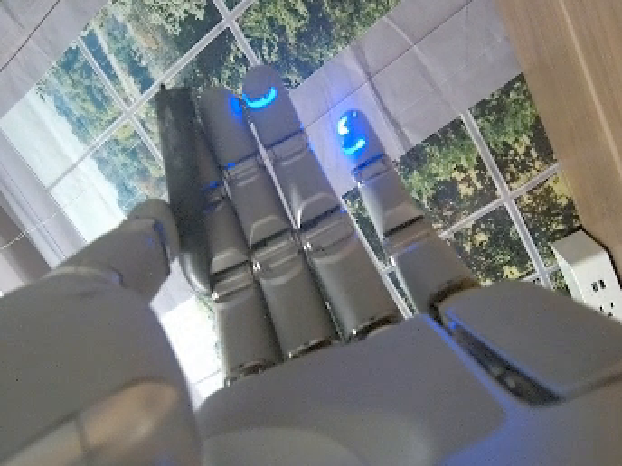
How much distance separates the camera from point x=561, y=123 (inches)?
18.9 inches

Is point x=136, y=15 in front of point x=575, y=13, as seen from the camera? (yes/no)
No

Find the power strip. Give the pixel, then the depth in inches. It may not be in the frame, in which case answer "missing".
x=593, y=279, 21.1 inches

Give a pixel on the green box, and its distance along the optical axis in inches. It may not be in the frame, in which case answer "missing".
missing

